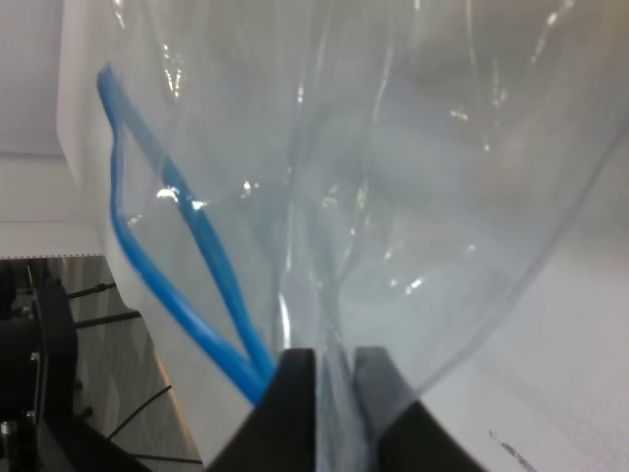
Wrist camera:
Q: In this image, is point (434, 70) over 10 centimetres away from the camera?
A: Yep.
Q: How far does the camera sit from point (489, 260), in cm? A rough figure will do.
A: 19
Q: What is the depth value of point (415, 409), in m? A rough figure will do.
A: 0.09
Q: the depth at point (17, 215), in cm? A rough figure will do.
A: 89
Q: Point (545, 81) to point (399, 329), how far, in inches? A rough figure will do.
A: 4
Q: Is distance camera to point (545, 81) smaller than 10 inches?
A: Yep.
